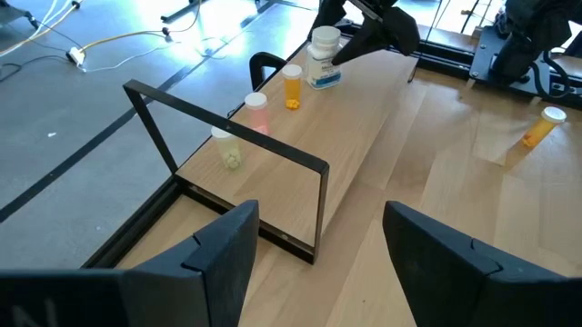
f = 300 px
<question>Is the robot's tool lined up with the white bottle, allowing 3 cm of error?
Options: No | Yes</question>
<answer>No</answer>
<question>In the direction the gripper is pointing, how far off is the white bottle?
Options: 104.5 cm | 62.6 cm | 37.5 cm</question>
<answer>37.5 cm</answer>
